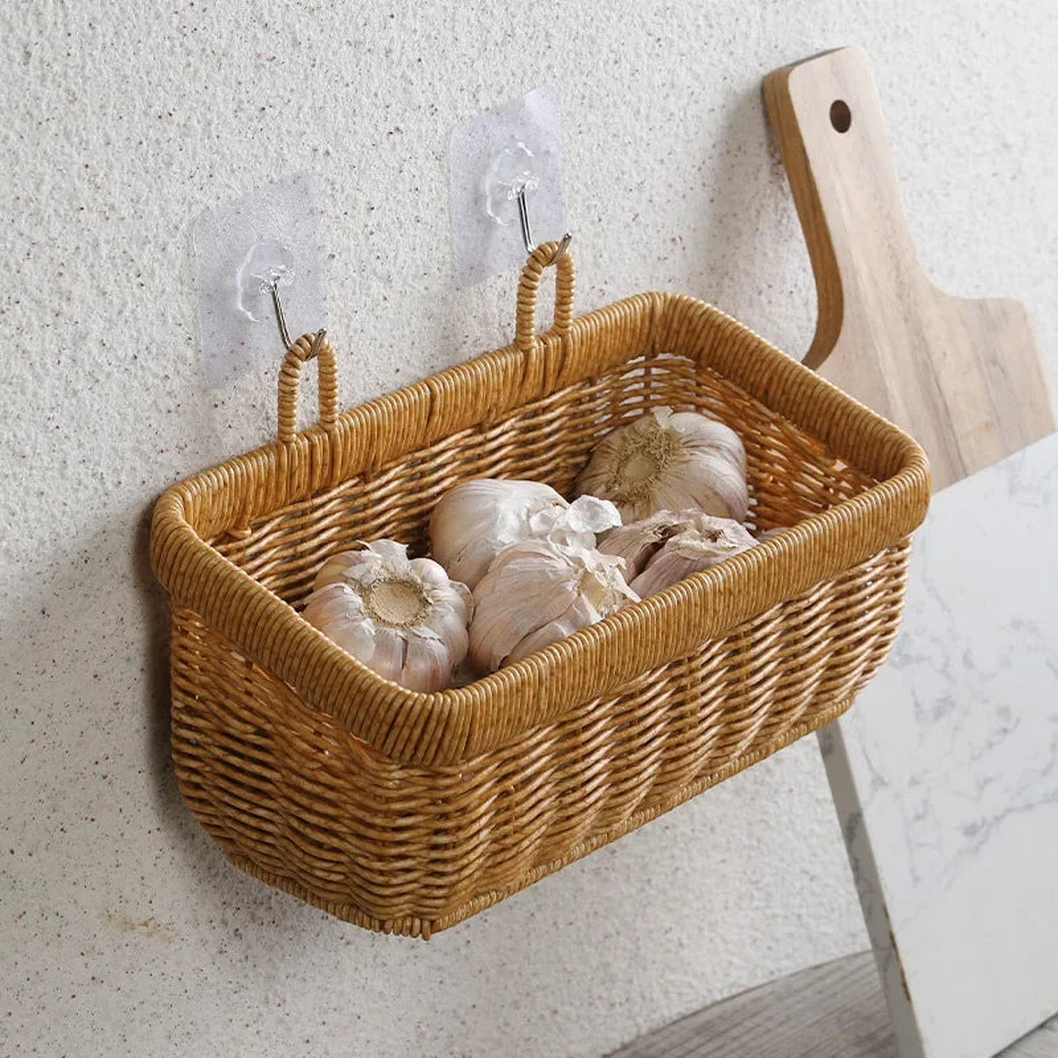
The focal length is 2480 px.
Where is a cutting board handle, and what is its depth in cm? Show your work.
Position in the image: (844, 189)
Edge pixels: (820, 54), (865, 316)
Apparent size = sqrt((865 - 820)^2 + (316 - 54)^2) = 266 px
Physical size ≈ 10.4 cm
Distance = focal length * physical size / apparent size = 2480 * 10.4 / 266 = 97.0 cm
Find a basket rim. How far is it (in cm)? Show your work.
Position in the image: (590, 647)
Edge pixels: (172, 599), (923, 456)
Apparent size = sqrt((923 - 172)^2 + (599 - 456)^2) = 764 px
Physical size ≈ 24.3 cm
Distance = focal length * physical size / apparent size = 2480 * 24.3 / 764 = 78.9 cm
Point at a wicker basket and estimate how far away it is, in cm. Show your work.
Position in the image: (560, 709)
Edge pixels: (179, 762), (914, 445)
Apparent size = sqrt((914 - 179)^2 + (762 - 445)^2) = 800 px
Physical size ≈ 26.3 cm
Distance = focal length * physical size / apparent size = 2480 * 26.3 / 800 = 81.5 cm
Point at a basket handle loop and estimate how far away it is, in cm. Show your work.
Position in the image: (532, 288)
Edge pixels: (527, 353), (557, 242)
Apparent size = sqrt((557 - 527)^2 + (353 - 242)^2) = 115 px
Physical size ≈ 4.1 cm
Distance = focal length * physical size / apparent size = 2480 * 4.1 / 115 = 88.4 cm
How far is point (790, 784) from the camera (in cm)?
109.4
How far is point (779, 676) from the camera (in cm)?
84.9
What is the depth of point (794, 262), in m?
1.005
